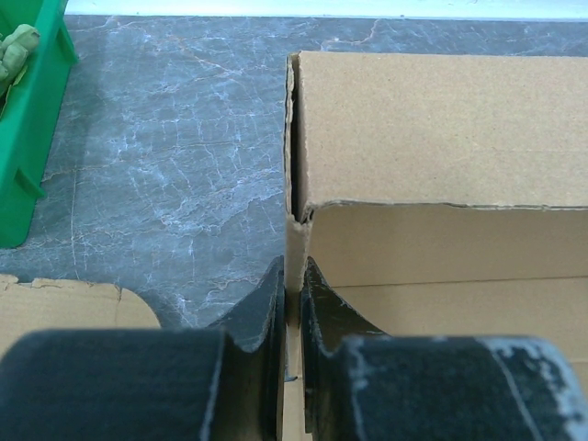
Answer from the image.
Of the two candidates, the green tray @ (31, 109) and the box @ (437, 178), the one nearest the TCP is the box.
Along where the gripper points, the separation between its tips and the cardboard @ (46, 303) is 19 mm.
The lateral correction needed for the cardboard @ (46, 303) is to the left.
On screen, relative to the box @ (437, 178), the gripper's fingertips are lower.
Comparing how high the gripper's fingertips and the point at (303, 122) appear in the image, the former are lower.
